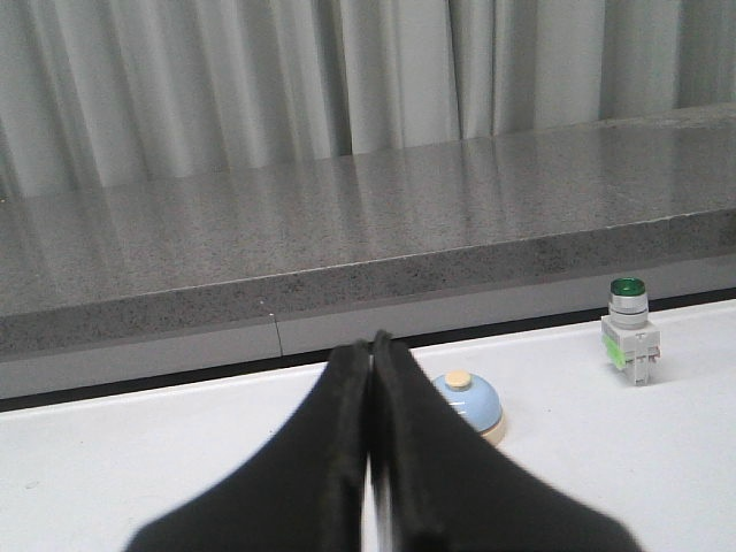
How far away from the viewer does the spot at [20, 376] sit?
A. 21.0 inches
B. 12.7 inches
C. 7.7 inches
A. 21.0 inches
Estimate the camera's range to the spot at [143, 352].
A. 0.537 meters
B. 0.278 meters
A. 0.537 meters
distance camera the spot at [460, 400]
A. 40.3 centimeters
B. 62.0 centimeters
A. 40.3 centimeters
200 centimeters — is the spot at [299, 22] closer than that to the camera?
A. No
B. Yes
B. Yes
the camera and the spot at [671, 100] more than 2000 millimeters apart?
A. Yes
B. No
B. No
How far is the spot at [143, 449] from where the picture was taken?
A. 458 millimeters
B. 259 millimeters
A. 458 millimeters
